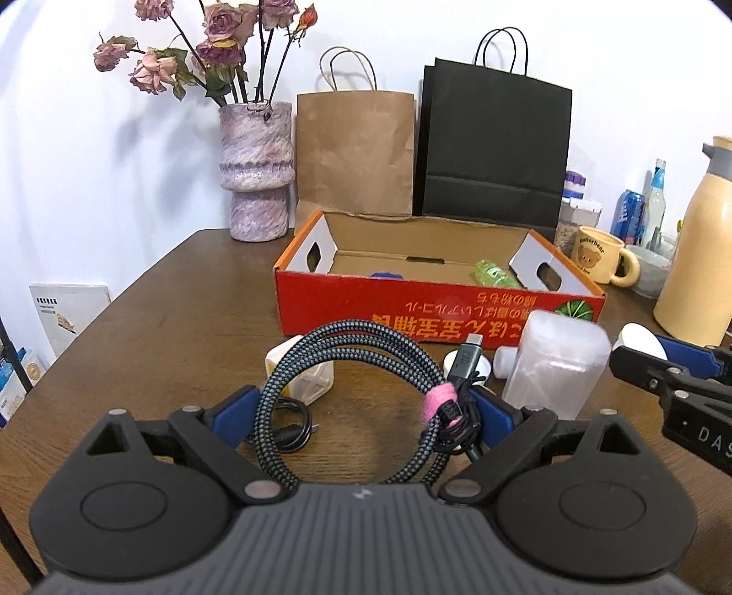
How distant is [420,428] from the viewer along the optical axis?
0.779 feet

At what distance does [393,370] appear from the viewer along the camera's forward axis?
0.495ft

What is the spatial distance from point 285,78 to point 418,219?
0.377 metres

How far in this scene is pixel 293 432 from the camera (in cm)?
20.5

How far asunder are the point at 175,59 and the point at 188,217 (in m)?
0.352

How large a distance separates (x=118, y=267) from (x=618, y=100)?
127.8cm

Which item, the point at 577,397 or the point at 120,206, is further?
the point at 120,206

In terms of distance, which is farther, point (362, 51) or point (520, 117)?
point (362, 51)

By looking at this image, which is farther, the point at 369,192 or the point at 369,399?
the point at 369,192

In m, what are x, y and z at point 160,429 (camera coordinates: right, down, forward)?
(-0.059, 0.036, 0.082)

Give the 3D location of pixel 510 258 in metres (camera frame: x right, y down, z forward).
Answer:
(0.231, -0.076, 0.506)

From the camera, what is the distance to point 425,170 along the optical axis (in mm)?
515

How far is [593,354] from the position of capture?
192 millimetres

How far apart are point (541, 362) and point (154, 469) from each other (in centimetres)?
22.0

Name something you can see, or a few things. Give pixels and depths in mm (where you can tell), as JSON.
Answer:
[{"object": "thin black cable", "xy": [293, 426]}, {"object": "coiled braided cable", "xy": [348, 337]}, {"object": "white charger", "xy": [316, 385], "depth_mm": 250}, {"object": "vase", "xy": [256, 170], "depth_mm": 496}, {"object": "small white bottle", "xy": [506, 359]}, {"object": "translucent lidded container", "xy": [554, 362], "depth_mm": 200}]

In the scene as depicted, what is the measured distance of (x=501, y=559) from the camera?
3.9cm

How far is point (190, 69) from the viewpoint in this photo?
431 millimetres

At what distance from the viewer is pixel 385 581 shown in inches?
1.45
